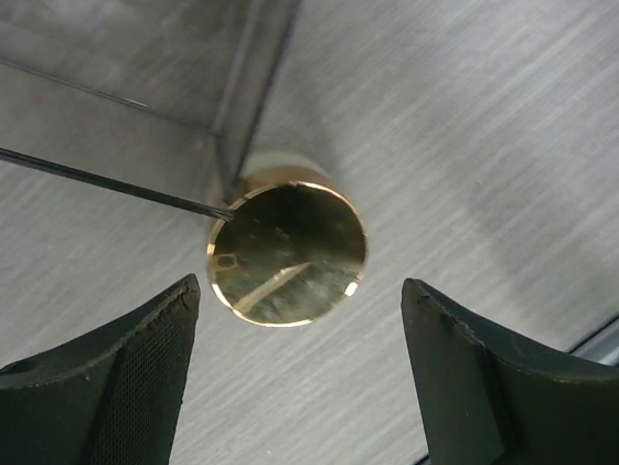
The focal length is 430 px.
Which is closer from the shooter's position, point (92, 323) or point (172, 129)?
point (172, 129)

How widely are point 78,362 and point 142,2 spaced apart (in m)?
0.122

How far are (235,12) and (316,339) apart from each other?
153 mm

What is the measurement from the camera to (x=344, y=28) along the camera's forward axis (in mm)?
163

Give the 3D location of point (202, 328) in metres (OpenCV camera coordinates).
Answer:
(-0.050, 0.045, 0.204)

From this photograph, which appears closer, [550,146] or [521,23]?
[521,23]

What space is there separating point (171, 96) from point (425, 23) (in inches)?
4.03

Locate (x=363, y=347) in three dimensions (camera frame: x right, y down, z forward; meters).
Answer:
(0.029, 0.062, 0.233)

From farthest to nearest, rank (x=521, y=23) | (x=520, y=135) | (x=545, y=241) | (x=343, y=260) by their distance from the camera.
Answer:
(x=545, y=241) → (x=520, y=135) → (x=521, y=23) → (x=343, y=260)

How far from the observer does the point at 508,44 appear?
18.1cm

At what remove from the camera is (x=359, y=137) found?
183 mm

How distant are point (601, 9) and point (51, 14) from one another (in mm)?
217

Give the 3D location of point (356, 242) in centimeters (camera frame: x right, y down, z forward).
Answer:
(1.7, 0.3, 15.1)

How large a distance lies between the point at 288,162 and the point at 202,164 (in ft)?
0.121

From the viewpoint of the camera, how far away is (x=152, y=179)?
17.0 centimetres

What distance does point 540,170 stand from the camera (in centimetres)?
21.3

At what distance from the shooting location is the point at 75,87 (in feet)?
0.493

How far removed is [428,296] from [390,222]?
8.7cm

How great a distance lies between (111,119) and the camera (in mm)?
157

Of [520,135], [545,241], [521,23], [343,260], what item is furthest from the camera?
[545,241]

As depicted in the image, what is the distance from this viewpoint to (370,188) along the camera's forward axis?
0.194 m

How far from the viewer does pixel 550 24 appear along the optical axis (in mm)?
182

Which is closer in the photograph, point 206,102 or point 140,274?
point 206,102
